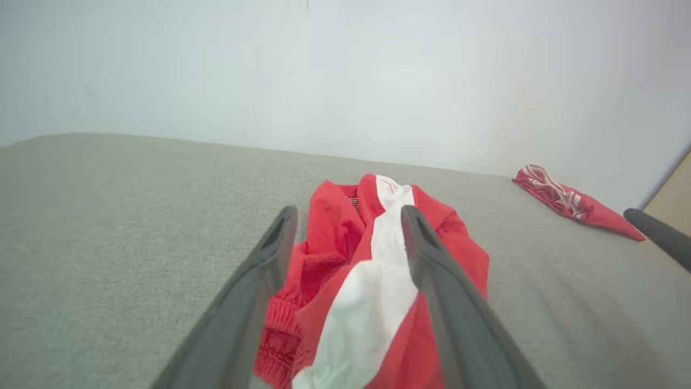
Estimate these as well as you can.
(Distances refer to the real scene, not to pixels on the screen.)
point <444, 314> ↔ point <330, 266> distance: 141 millimeters
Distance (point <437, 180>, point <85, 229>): 483 millimeters
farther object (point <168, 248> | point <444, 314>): point <168, 248>
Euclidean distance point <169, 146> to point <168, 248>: 232 millimeters
